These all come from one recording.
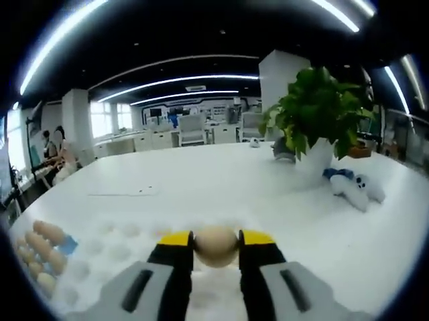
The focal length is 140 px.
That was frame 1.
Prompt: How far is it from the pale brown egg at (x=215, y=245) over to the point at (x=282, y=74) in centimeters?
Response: About 331.8 cm.

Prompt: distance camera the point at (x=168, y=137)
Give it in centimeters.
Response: About 236.6 cm.

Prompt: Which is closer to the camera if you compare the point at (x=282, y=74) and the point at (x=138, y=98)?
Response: The point at (x=282, y=74).

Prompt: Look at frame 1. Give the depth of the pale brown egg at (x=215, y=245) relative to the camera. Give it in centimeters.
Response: About 9.2 cm.

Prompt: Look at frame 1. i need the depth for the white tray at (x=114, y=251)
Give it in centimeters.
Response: About 12.9 cm.

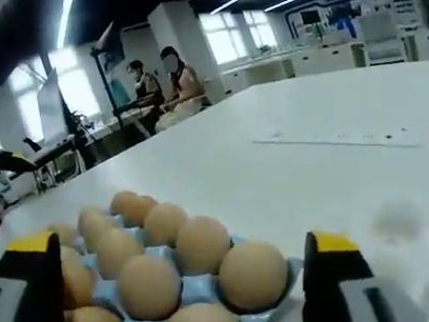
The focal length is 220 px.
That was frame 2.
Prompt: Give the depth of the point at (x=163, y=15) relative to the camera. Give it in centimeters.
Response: About 356.1 cm.

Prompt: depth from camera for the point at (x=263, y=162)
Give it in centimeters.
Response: About 32.0 cm.

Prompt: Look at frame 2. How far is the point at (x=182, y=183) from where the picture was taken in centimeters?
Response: About 34.4 cm.

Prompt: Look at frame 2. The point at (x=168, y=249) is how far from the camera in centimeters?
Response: About 16.0 cm.

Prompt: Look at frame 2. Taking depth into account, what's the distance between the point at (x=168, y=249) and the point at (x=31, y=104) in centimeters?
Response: About 464.1 cm.

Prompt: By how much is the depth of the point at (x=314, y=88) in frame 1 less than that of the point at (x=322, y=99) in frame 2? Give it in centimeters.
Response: 23.2 cm.

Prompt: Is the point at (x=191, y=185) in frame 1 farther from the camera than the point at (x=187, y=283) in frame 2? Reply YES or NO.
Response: YES.

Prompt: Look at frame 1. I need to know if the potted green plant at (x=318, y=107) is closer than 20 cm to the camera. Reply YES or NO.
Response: NO.

